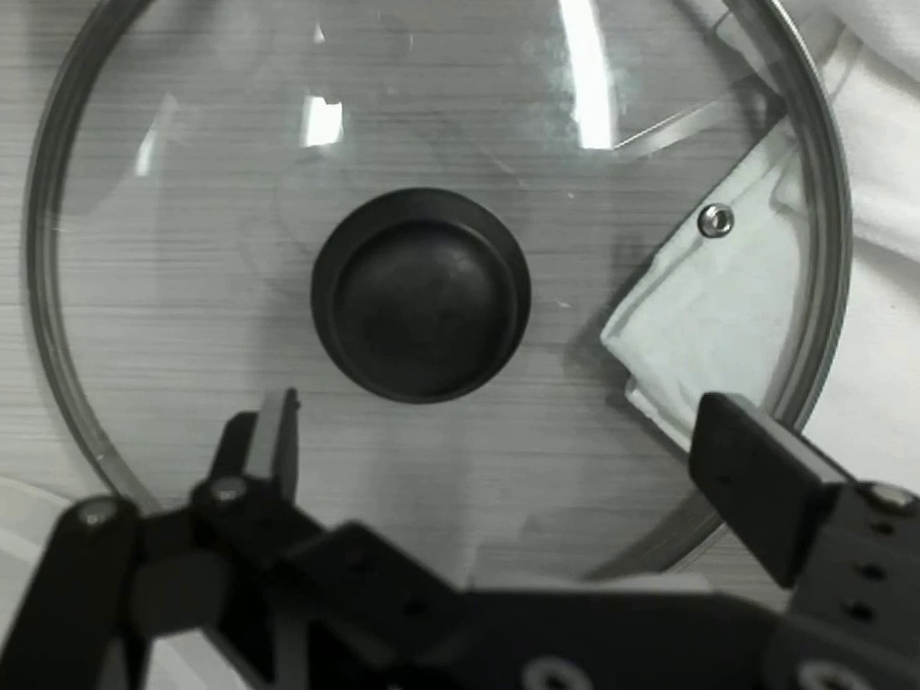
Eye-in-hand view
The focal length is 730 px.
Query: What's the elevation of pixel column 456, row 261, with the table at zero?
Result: Its height is 0.053 m.
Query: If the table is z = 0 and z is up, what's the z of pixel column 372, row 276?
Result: Its height is 0.052 m.
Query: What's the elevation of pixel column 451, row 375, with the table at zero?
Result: It's 0.052 m up.
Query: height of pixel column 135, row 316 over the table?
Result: It's 0.000 m up.
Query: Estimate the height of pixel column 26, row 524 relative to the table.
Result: It's 0.028 m up.
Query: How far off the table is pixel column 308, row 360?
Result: It's 0.000 m up.
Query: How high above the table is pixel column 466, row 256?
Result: Its height is 0.052 m.
